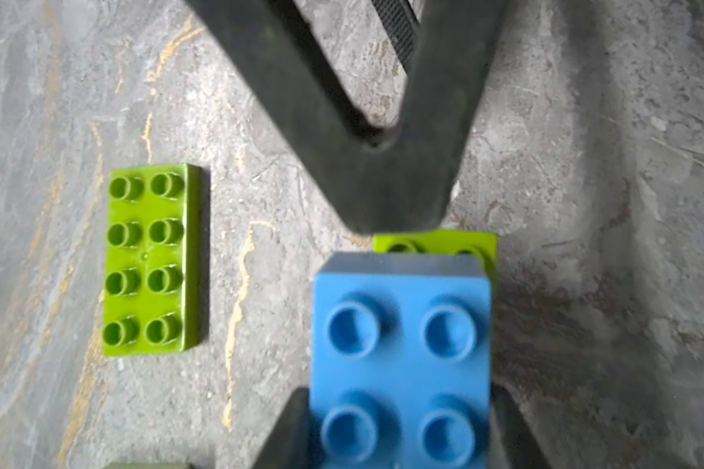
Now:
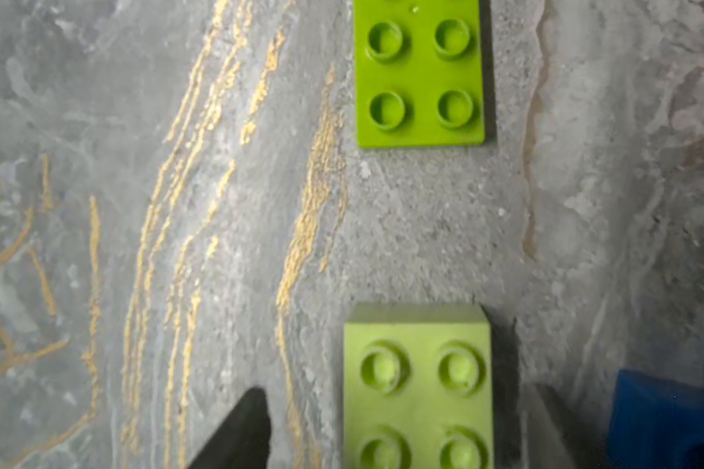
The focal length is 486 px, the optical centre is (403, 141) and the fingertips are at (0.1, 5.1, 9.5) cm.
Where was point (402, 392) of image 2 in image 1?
out of view
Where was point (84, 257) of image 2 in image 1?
out of view
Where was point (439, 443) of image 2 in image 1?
out of view
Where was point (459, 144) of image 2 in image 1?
[169, 352]
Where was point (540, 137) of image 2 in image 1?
[238, 338]
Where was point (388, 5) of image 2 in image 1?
[128, 254]
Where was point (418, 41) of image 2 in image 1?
[144, 281]
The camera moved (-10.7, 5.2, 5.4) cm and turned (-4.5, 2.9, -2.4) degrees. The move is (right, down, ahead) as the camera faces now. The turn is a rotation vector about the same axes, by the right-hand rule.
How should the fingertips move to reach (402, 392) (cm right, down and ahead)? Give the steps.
Match in image 1: out of view, so can't triangulate
Estimated depth ≈ 10.4 cm
Right of the camera ≈ 0.0 cm
Down from the camera ≈ 5.0 cm
Offset = (right, down, depth) - fingertips = (0.0, 5.0, 10.4) - (0.1, 5.1, 9.5) = (-0.1, -0.1, 0.9) cm
Between the fingers? maybe
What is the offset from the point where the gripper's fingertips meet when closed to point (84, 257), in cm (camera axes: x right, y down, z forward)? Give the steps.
Match in image 1: out of view, so can't triangulate
Estimated depth ≈ 12.7 cm
Right of the camera ≈ -8.3 cm
Down from the camera ≈ 2.8 cm
Offset = (right, down, depth) - fingertips = (-8.3, 2.8, 12.7) - (0.1, 5.1, 9.5) = (-8.4, -2.3, 3.2) cm
Between the fingers? no
